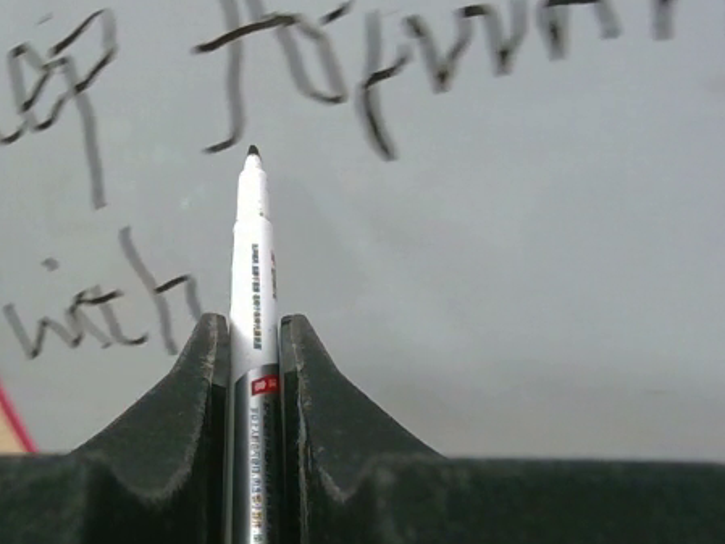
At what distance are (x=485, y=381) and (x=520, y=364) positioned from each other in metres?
0.01

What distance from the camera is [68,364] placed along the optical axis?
0.911ft

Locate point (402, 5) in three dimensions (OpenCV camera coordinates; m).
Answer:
(0.011, -0.075, 0.199)

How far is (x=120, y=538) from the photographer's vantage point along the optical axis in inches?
1.20

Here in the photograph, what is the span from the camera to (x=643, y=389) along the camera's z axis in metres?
0.25

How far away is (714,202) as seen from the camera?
21.5 cm

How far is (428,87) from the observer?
208 millimetres

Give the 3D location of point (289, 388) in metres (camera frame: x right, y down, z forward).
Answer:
(-0.012, 0.019, 0.116)

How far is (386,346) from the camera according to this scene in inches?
9.95

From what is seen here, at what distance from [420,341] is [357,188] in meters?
0.06

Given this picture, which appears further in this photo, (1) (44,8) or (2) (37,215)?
(2) (37,215)

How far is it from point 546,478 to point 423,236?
7.76 inches

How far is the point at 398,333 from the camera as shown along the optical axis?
250mm

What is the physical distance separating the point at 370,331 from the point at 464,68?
9.6 cm

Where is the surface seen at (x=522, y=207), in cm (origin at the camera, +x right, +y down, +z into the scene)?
(4.8, -2.0, 22.2)

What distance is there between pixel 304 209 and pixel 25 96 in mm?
102

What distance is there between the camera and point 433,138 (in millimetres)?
215

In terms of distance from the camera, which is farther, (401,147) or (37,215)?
(37,215)

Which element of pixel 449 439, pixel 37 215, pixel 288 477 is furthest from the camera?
pixel 449 439

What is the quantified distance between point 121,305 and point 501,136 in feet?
0.49

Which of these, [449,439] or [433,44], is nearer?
[433,44]

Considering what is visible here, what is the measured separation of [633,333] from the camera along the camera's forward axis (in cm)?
23.8

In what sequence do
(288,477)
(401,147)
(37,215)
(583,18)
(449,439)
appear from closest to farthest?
(288,477) → (583,18) → (401,147) → (37,215) → (449,439)
